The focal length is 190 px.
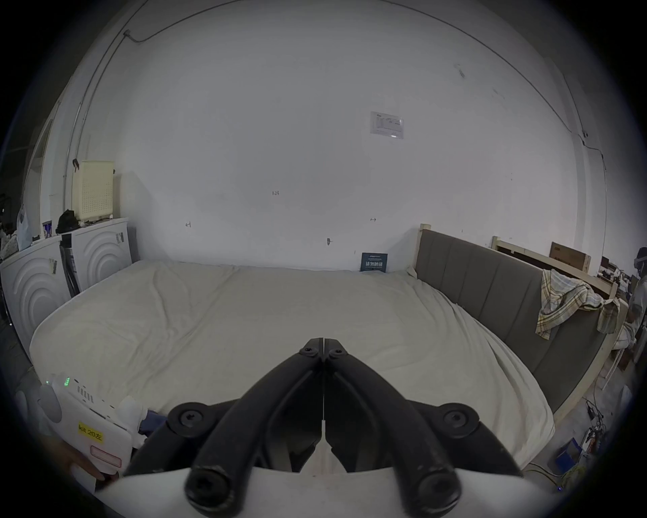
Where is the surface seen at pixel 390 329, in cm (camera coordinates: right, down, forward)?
(22.9, 23.9, 60.0)

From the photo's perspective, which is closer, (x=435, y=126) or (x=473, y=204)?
(x=435, y=126)

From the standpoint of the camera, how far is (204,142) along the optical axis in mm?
966

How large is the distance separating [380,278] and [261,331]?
0.748 m

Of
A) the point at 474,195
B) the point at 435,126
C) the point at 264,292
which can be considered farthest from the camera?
the point at 474,195

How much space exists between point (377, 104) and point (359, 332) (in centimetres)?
132.1

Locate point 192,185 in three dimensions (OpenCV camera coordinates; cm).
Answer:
(-88.6, -50.3, 104.2)

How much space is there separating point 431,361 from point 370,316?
0.948 ft

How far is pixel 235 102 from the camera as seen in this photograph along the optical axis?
0.898 m

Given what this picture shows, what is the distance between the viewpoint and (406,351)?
49.3 centimetres

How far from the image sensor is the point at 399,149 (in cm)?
104.5

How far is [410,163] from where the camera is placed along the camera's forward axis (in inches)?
42.16

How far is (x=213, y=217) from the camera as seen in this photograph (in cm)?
111.1

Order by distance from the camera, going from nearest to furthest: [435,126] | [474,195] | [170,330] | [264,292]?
[170,330] < [264,292] < [435,126] < [474,195]

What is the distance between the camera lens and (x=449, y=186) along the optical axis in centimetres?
111.6

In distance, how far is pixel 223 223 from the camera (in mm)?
1127

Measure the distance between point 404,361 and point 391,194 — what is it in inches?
38.99

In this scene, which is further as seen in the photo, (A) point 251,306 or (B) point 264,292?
(B) point 264,292

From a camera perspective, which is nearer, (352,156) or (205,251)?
(352,156)

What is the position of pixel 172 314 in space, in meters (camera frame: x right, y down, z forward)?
(-0.562, 0.205, 0.549)

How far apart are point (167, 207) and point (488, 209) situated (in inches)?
98.93

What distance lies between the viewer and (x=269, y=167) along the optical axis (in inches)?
41.35

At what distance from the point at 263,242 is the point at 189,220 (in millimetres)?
582
